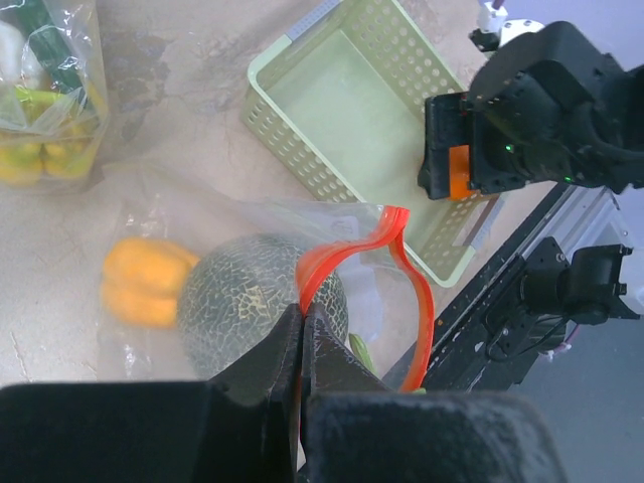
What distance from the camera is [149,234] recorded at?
367 mm

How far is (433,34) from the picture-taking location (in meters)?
0.564

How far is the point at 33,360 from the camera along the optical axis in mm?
317

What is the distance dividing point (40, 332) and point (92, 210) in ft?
0.362

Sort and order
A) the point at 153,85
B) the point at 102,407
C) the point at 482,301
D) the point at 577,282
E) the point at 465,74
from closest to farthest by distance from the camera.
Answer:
1. the point at 102,407
2. the point at 153,85
3. the point at 577,282
4. the point at 482,301
5. the point at 465,74

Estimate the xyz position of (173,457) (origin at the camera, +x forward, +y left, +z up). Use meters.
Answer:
(0.029, 0.012, -0.016)

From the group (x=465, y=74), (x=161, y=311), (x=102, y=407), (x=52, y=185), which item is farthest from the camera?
(x=465, y=74)

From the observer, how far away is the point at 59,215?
0.338 meters

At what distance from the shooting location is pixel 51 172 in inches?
10.90

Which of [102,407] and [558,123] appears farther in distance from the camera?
[558,123]

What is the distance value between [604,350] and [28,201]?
2.608 feet

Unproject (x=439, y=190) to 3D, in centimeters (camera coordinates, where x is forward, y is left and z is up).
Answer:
(40.1, -11.5, 5.6)

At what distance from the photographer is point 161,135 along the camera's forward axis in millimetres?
383

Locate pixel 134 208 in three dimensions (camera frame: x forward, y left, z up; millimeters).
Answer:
(364, 180, 34)

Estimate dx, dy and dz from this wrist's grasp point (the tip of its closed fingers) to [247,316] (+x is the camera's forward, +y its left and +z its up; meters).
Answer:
(0.069, 0.036, -0.015)

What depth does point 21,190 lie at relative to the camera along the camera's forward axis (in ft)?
1.077

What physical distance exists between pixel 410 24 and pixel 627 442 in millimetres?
709

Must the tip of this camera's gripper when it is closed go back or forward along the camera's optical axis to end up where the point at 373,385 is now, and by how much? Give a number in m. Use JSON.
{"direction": "back", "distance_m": 0.115}

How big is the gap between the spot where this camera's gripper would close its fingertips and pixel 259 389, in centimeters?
7.7

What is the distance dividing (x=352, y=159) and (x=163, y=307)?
0.907 feet

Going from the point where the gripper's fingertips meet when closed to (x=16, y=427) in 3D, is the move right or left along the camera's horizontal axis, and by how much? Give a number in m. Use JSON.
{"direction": "left", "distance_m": 0.016}

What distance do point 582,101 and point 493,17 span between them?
0.145m

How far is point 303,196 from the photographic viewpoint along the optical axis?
0.441 meters

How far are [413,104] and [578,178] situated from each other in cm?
27.6

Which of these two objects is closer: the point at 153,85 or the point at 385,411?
the point at 385,411

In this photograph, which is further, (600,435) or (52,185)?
(600,435)

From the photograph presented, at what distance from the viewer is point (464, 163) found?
40.1 centimetres
